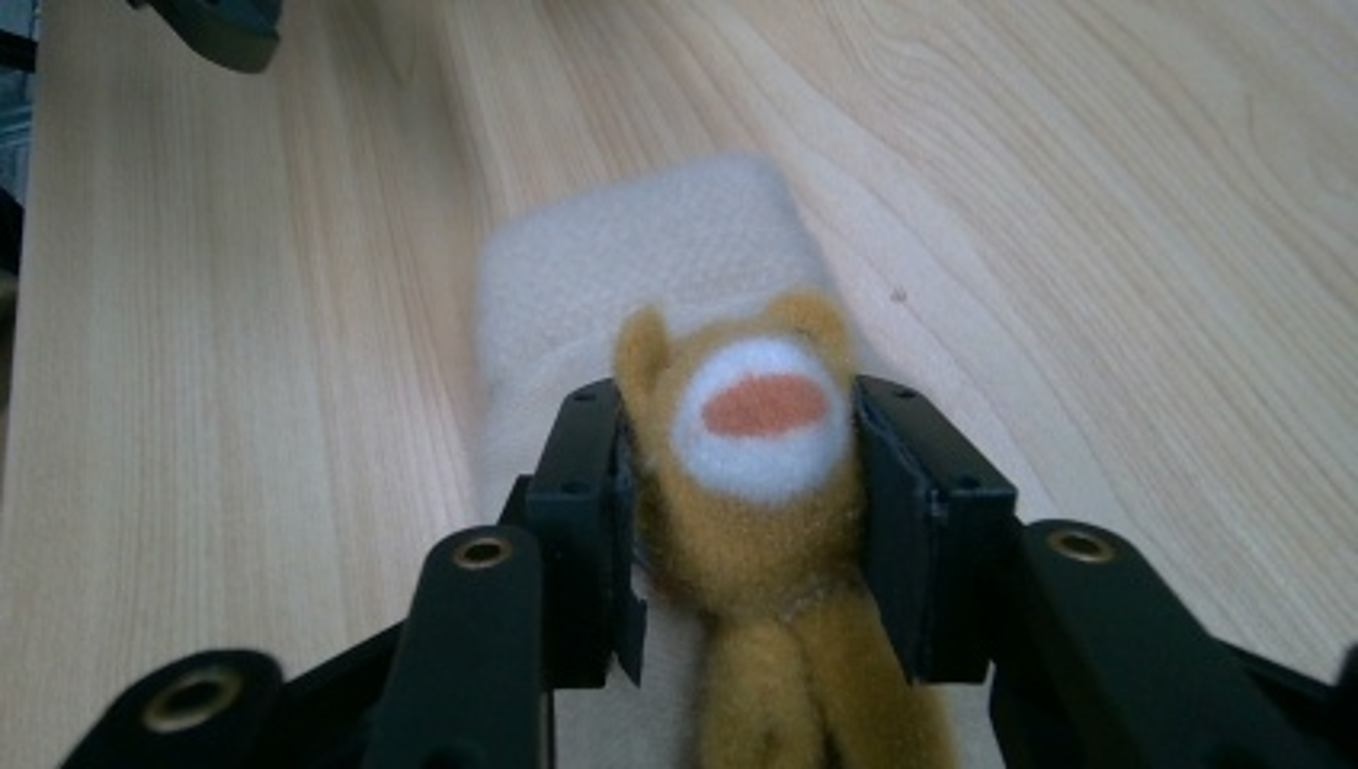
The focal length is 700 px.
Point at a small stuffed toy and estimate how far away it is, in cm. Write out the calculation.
Position in the image: (738, 405)
Endpoints: (659, 571), (861, 521)
Span in pixels = sqrt((861 - 659)^2 + (571 - 521)^2) = 208 px
Actual span: about 2.6 cm
Depth = focal length * actual span / span in pixels = 700 * 2.6 / 208 = 8.8 cm
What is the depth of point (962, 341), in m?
0.17
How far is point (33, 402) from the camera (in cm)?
19.1
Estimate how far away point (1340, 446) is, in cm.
15.6
